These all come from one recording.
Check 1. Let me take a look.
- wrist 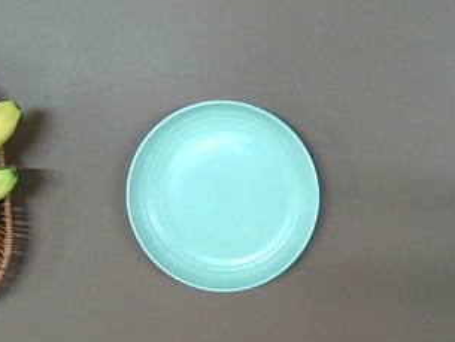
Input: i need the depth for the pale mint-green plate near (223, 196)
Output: 61.9 centimeters
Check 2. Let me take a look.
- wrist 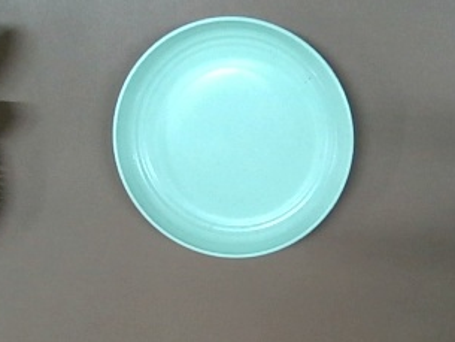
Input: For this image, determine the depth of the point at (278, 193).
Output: 50.5 centimeters
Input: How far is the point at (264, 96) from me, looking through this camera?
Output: 49.2 centimeters
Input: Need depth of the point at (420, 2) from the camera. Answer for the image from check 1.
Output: 58.9 centimeters
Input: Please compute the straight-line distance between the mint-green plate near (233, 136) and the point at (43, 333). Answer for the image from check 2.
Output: 27.9 centimeters
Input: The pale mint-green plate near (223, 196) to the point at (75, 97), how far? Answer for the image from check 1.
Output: 18.6 centimeters
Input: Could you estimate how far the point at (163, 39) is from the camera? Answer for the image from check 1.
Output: 61.0 centimeters
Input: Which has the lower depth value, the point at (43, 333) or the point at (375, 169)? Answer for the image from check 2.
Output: The point at (375, 169)
